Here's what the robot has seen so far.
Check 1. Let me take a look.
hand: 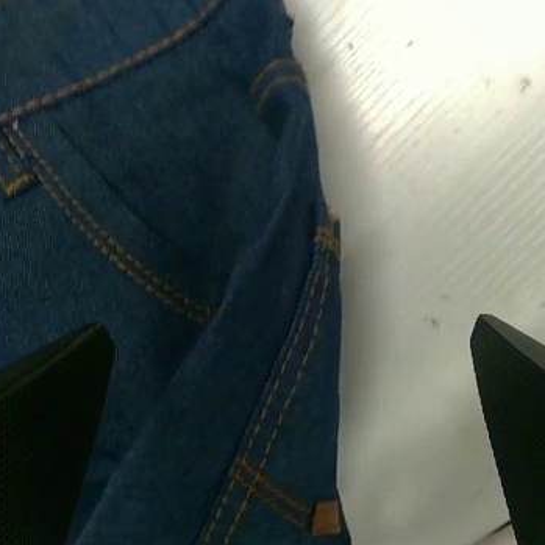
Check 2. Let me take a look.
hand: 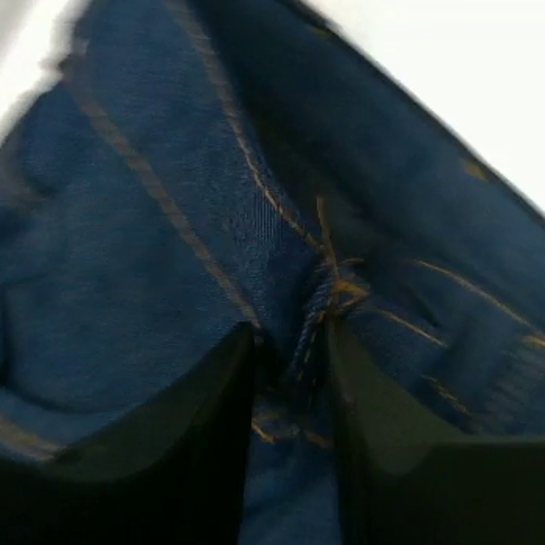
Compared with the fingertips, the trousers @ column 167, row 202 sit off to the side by 47 millimetres left.
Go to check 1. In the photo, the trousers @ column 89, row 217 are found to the left of the gripper.
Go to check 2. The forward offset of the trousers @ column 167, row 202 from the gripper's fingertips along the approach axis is 79 millimetres.
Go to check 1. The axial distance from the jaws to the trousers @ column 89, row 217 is 55 millimetres.
